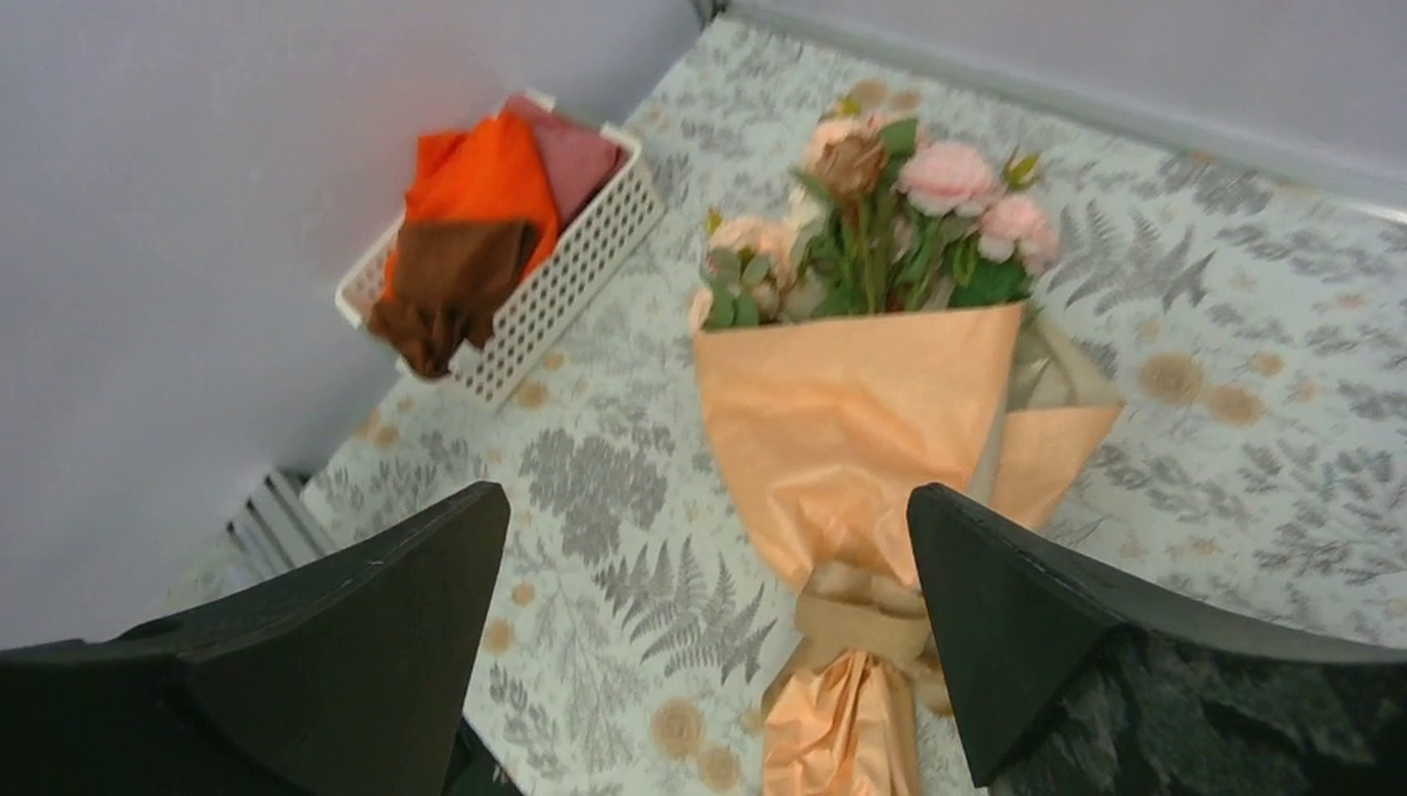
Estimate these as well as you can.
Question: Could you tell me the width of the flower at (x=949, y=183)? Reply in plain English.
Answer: The width of the flower at (x=949, y=183) is 2.6 inches.

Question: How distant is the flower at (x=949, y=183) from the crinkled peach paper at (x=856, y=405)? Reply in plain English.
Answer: The crinkled peach paper at (x=856, y=405) and the flower at (x=949, y=183) sit about 7.0 inches from each other.

